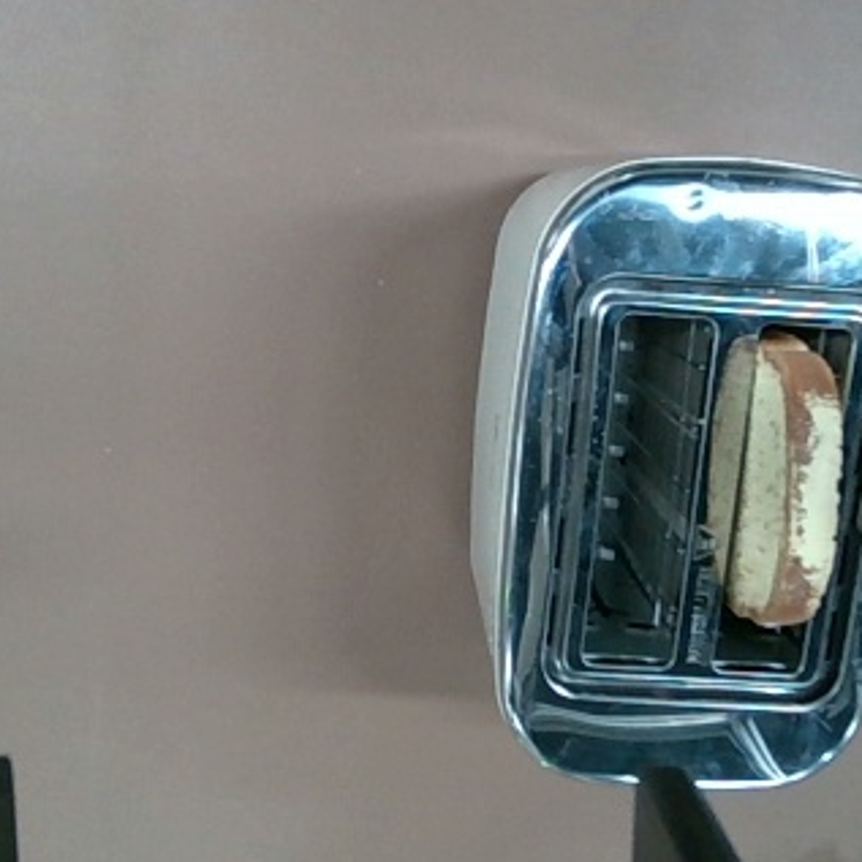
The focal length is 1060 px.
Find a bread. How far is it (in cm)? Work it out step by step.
Position in the image: (773, 469)
Endpoints: (774, 333), (774, 624)
Span in the image = 624 - 333 = 291 px
Real span: about 10.5 cm
Distance = focal length * real span / span in the image = 1060 * 10.5 / 291 = 38.2 cm
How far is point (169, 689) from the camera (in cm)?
60.6
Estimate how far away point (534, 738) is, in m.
0.419
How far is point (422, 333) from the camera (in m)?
0.566
